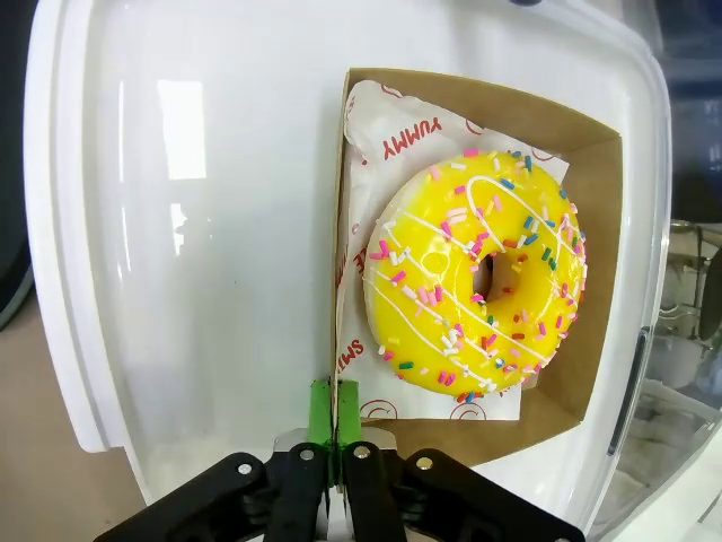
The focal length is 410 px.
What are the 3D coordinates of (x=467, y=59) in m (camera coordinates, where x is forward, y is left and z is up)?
(0.152, -0.045, 0.093)

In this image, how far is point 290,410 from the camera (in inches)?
6.07

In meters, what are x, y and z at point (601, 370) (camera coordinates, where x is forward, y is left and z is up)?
(0.230, -0.157, -0.060)

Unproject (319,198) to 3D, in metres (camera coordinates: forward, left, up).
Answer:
(0.141, 0.015, 0.028)

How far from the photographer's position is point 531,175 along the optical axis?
131 millimetres

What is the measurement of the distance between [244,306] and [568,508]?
0.298m

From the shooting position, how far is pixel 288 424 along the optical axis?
155mm

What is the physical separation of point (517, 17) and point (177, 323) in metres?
0.196

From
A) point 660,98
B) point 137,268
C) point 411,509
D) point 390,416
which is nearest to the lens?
point 411,509

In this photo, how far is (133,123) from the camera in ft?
0.362

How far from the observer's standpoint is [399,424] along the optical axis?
158 millimetres

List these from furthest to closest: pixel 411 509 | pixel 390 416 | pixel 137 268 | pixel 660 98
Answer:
pixel 660 98 > pixel 390 416 > pixel 137 268 > pixel 411 509

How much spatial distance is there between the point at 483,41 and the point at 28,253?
19.9 centimetres

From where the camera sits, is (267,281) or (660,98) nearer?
(267,281)

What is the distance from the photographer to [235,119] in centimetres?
12.4

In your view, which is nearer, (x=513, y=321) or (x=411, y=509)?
(x=411, y=509)

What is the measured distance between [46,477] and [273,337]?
0.128 meters

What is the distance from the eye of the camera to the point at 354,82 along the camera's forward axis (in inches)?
4.76

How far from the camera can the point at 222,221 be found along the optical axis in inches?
5.14

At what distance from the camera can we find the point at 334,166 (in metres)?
0.138

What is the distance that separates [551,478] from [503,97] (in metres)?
0.247

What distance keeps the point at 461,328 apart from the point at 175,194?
0.104 meters

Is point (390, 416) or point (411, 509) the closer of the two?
point (411, 509)
